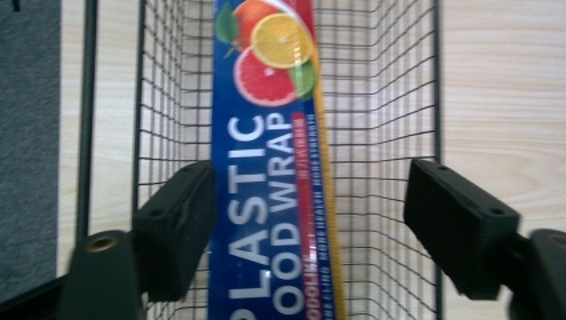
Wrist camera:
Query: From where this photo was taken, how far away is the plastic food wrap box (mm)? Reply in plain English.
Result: I'd estimate 115 mm.
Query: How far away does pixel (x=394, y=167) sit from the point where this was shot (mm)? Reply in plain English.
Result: Around 228 mm.
